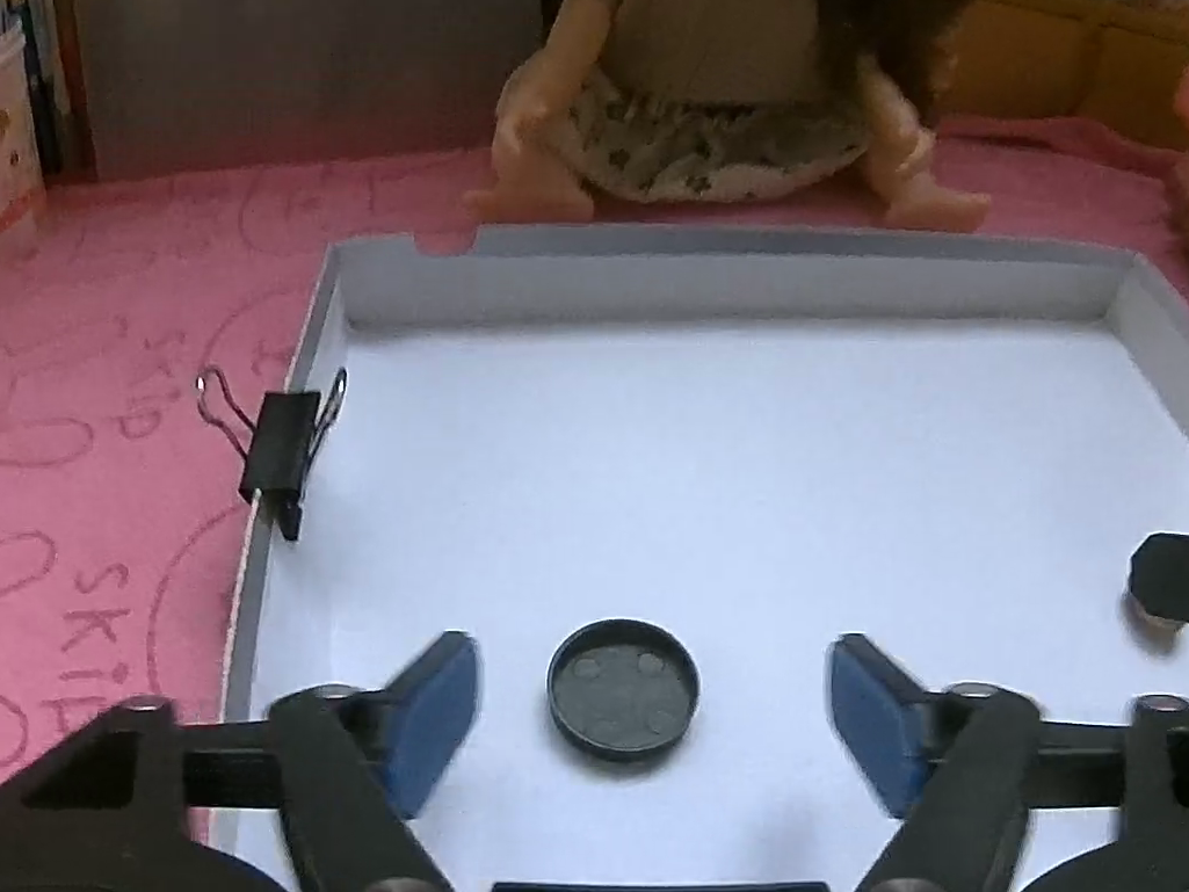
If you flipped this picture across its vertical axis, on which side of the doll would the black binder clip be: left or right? Right.
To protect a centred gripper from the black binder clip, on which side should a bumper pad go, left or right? Left.
